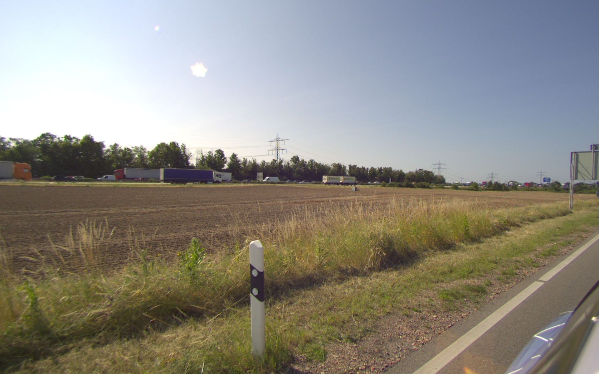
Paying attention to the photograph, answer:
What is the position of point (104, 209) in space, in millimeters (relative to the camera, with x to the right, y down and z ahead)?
(-13062, 1751, 21174)

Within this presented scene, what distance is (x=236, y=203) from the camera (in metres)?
27.5

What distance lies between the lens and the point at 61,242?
1061cm

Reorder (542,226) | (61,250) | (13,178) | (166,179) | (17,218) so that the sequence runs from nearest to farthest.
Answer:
(61,250)
(542,226)
(17,218)
(13,178)
(166,179)

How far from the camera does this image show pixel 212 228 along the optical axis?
1422cm

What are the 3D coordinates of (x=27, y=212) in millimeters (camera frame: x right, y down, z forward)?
(-16681, 1710, 19306)

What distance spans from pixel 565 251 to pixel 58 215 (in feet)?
76.3

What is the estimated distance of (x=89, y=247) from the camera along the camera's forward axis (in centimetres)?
987

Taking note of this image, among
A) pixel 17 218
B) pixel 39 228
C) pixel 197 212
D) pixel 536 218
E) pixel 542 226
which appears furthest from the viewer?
pixel 197 212

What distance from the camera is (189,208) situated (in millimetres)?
23797

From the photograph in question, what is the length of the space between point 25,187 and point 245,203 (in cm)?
4734

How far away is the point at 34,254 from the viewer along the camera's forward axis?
8.85 metres

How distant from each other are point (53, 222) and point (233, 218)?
8859mm

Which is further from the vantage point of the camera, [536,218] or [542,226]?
[536,218]

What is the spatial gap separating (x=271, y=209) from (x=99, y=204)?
15.7m

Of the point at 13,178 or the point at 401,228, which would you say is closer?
the point at 401,228

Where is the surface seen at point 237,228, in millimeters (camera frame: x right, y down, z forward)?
(-2629, 1994, 14130)

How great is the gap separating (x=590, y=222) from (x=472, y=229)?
8.32m

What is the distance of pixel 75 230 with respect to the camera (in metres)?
13.1

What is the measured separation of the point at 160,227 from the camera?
46.9 feet

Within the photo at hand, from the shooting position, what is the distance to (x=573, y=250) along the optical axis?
7.52 metres

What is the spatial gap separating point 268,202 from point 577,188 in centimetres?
2431

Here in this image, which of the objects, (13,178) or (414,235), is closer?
(414,235)
